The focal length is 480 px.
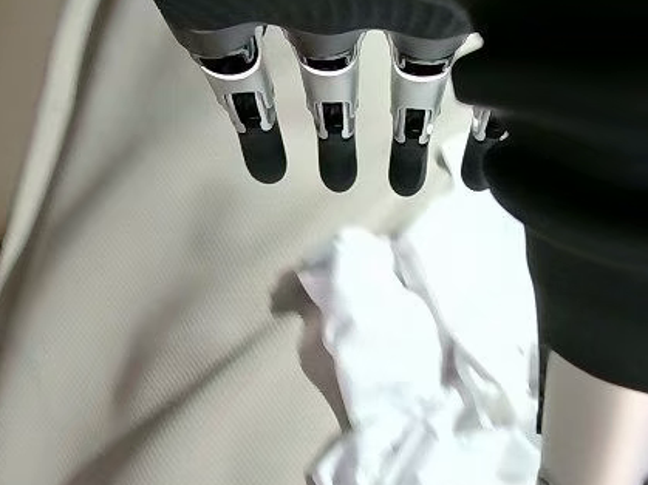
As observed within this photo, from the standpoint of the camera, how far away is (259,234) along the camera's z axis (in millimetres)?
311

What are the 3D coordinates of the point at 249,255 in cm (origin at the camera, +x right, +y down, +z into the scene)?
(-4.6, 0.9, 30.8)

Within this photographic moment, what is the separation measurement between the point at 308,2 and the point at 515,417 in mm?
333

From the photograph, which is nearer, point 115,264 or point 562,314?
point 562,314

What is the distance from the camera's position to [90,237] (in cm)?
32.2

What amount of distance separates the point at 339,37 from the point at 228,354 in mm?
214

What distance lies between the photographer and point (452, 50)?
0.417 feet

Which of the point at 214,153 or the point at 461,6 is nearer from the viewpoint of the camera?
the point at 461,6

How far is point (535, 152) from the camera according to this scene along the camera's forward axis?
2.46 inches

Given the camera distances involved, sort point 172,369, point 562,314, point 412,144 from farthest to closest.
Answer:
point 172,369 → point 412,144 → point 562,314

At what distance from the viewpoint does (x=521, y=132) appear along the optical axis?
0.207ft

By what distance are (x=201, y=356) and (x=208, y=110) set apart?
0.502 feet

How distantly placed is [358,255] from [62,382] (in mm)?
201

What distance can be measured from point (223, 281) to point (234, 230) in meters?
0.033

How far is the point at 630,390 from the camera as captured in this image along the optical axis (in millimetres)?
59

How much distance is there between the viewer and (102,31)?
0.382 m

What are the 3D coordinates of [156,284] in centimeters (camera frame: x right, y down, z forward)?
(-10.3, 2.7, 31.1)

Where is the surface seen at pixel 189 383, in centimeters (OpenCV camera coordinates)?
(-8.0, 8.6, 29.3)

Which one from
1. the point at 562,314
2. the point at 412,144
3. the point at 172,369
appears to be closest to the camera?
the point at 562,314

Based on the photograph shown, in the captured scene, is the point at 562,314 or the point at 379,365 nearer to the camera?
the point at 562,314

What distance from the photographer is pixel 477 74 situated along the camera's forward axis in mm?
63

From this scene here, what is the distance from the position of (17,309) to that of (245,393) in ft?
0.561

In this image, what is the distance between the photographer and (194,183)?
314 mm
